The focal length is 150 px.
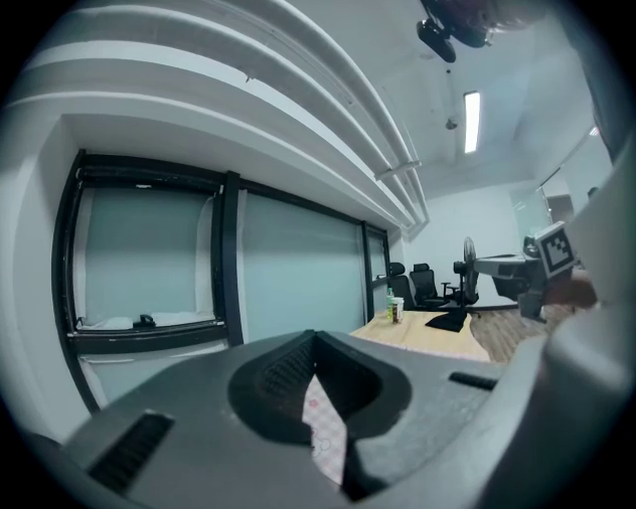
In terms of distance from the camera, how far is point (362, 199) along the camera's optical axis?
1471mm

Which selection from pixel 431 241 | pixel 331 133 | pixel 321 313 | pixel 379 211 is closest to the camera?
pixel 331 133

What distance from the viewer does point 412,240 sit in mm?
3255

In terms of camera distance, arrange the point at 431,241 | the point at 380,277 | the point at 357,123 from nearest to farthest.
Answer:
1. the point at 357,123
2. the point at 380,277
3. the point at 431,241

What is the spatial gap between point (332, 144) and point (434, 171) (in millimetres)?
3577

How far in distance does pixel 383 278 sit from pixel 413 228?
69.38 inches

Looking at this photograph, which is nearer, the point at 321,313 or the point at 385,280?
the point at 321,313

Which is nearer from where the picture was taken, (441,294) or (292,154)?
(292,154)

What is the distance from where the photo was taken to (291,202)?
1.186 meters

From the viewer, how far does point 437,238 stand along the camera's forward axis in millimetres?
2874

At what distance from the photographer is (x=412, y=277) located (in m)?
2.752

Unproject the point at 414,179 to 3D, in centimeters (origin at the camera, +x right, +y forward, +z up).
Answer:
(98.5, 131.4, 77.3)

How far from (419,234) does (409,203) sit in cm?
160.2

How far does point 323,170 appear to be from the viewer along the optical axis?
102.9 centimetres

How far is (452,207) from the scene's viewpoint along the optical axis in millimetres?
2650

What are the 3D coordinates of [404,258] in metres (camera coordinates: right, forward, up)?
(1.536, 2.496, -0.061)

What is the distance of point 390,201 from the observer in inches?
75.47

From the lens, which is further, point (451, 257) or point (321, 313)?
point (451, 257)

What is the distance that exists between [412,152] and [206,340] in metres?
3.997

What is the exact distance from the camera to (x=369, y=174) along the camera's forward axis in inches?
52.13

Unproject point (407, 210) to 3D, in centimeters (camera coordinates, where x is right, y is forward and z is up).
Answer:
(164.4, 251.3, 81.3)

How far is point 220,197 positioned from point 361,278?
5.854ft

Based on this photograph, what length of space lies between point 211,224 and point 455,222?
13.391 ft
